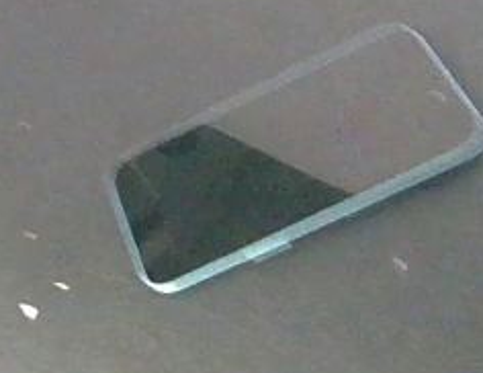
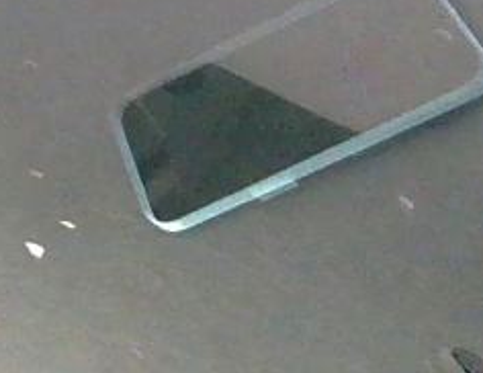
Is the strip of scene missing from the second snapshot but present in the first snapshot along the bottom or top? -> Top.
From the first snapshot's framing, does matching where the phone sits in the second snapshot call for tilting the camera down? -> Yes.
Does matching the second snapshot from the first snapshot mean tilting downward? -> Yes.
